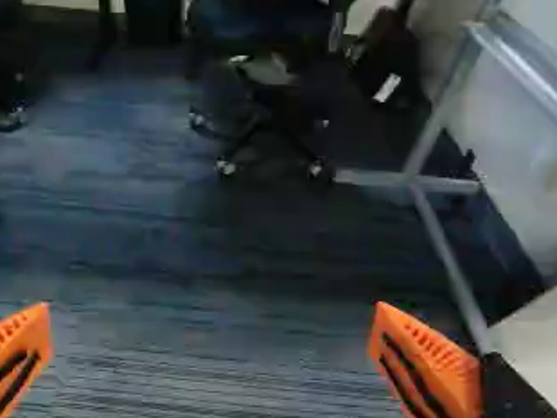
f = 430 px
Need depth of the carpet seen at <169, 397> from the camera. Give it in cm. Roughly 102.6 cm
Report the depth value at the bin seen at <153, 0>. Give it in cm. Roughly 230.4 cm
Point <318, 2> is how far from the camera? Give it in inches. Roughly 64.2 in
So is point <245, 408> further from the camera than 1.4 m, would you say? Nope
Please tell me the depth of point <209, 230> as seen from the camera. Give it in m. Roughly 1.460 m
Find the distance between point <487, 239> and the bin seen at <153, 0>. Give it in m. Roughly 1.999 m
